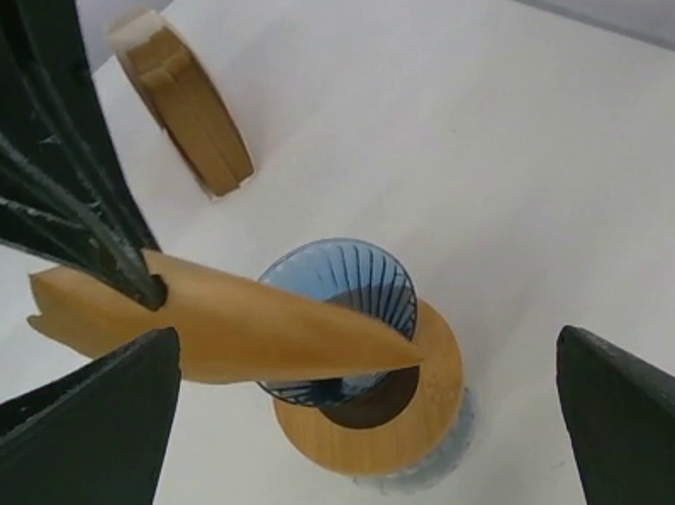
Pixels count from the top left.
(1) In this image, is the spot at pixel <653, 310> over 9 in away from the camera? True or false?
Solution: true
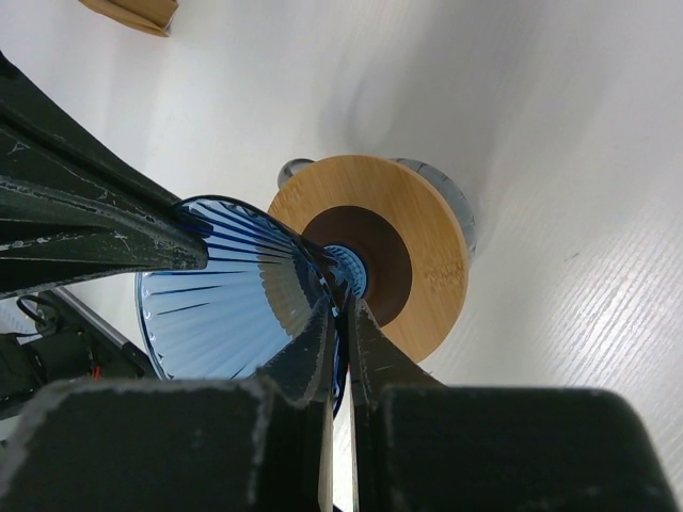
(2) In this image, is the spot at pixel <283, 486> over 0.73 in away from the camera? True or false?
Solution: true
